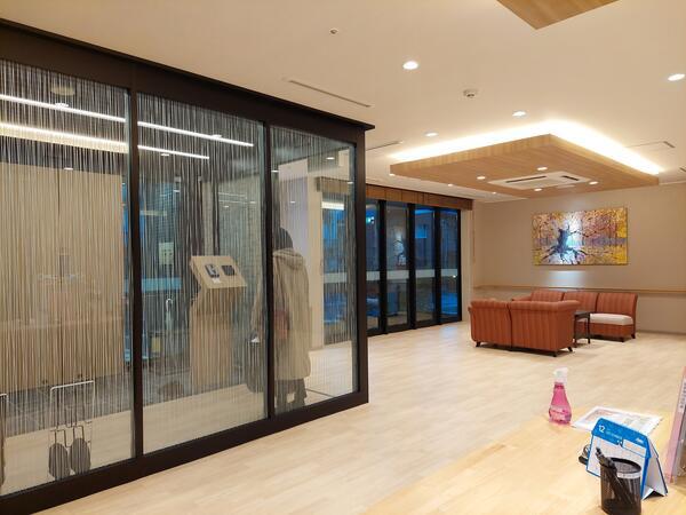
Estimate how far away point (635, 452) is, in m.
1.21
